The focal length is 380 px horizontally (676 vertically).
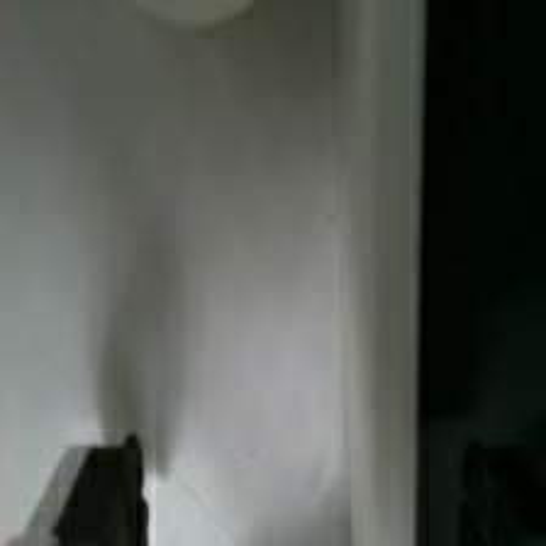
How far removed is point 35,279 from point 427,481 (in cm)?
9.1

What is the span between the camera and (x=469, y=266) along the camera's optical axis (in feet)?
0.255

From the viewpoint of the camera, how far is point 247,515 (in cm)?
10.0

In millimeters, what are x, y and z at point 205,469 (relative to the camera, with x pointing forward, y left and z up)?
(97, 18, -28)

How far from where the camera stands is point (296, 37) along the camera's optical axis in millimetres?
76

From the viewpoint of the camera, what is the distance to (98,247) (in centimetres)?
8.4

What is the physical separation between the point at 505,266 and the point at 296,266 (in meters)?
0.042

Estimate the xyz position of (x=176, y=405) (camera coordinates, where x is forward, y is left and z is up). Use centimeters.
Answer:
(9.3, 2.4, -1.9)

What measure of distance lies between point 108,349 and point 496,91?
86 millimetres

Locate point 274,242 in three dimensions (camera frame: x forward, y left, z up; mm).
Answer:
(85, 1, 3)

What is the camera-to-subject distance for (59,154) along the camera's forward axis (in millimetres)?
80

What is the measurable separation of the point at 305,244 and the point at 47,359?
0.062 m

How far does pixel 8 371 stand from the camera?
0.295 feet

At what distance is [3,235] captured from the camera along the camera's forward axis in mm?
83

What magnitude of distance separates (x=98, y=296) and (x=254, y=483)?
0.045 m

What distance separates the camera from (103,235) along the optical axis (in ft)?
0.275

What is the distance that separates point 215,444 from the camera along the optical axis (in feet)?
0.312
